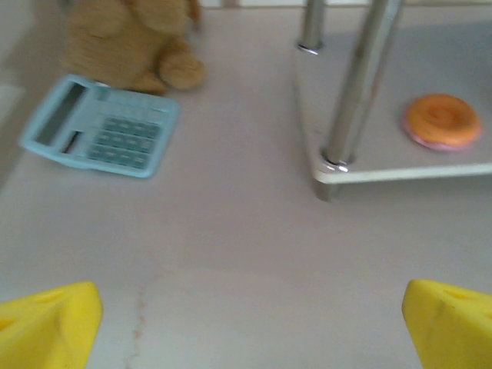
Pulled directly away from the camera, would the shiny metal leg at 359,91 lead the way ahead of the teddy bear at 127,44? no
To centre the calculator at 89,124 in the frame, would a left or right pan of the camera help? left
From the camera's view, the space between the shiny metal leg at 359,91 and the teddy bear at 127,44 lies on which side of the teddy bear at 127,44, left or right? right
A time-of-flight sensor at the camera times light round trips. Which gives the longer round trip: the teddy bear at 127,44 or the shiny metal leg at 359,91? the teddy bear
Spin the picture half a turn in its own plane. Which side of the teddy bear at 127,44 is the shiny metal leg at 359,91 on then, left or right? left
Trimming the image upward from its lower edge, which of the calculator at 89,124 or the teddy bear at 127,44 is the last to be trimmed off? the teddy bear
